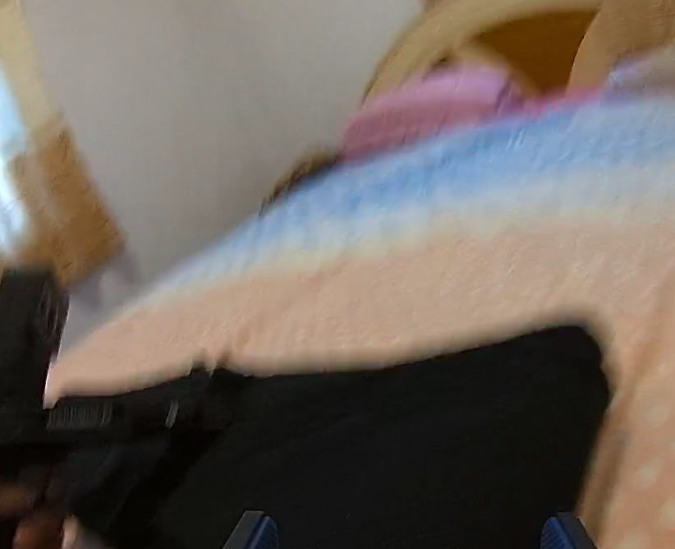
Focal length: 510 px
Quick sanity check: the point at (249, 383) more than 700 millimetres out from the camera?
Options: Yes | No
No
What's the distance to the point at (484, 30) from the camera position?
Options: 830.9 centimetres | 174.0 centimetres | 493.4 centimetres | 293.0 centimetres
174.0 centimetres
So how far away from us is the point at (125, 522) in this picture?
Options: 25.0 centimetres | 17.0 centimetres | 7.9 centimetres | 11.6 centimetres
25.0 centimetres
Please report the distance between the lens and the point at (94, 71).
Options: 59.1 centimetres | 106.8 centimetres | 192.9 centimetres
192.9 centimetres
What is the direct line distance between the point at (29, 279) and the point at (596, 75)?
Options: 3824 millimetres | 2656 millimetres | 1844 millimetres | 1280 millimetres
1844 millimetres
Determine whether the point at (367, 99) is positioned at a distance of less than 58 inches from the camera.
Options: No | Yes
No
